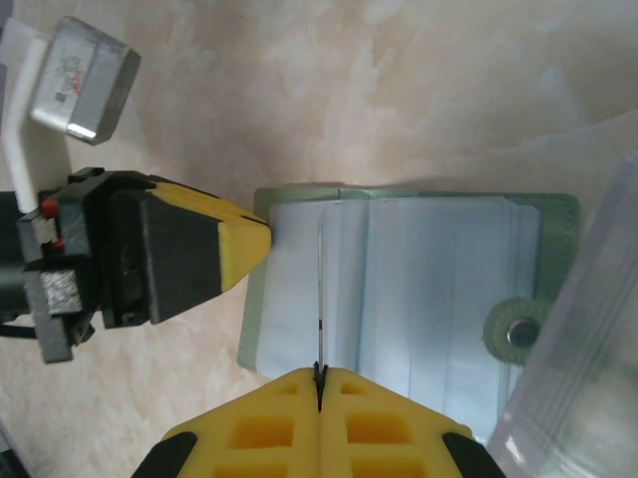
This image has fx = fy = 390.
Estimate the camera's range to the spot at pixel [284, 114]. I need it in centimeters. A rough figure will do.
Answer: Depth: 22 centimeters.
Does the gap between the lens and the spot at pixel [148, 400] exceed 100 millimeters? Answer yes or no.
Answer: Yes
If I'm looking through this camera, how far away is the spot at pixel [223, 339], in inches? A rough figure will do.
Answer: Roughly 10 inches from the viewpoint.
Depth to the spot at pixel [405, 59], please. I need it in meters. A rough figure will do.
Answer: 0.18 meters from the camera.
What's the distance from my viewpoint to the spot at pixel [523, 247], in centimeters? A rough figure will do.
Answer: Its depth is about 15 centimeters.
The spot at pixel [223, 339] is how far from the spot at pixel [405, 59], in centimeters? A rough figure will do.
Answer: Best guess: 19 centimeters.
